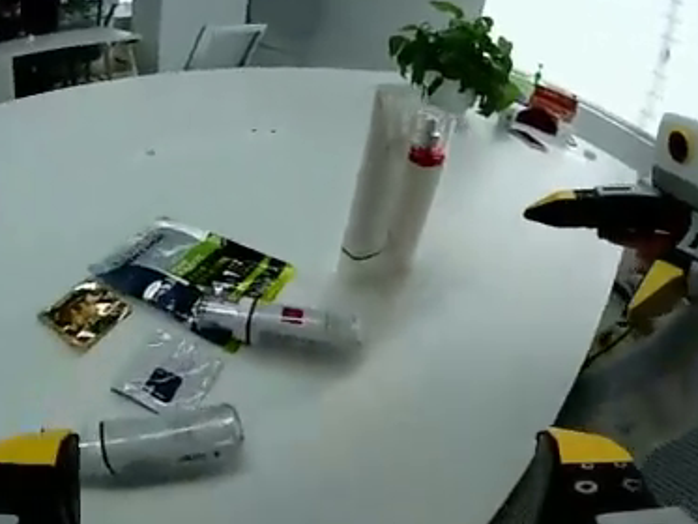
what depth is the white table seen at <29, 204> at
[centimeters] about 36.4 cm
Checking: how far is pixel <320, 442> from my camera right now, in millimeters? about 243 mm
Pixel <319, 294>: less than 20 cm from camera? nope
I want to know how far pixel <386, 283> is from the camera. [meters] about 0.395 m
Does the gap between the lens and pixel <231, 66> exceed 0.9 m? yep
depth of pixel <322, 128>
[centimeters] about 75.2 cm
